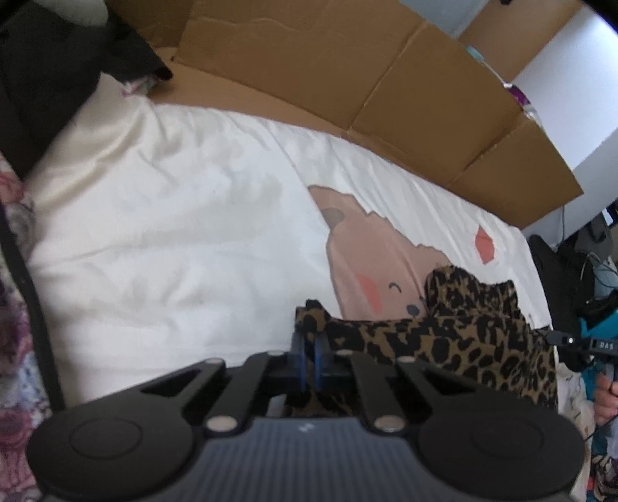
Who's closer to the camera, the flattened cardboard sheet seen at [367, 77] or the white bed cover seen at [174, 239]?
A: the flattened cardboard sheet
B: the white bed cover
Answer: B
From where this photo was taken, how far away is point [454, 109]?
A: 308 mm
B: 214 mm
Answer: A
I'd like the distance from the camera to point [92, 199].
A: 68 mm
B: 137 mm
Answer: B
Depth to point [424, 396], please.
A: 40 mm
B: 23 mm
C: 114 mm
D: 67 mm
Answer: D
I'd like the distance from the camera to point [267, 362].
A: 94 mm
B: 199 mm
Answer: A
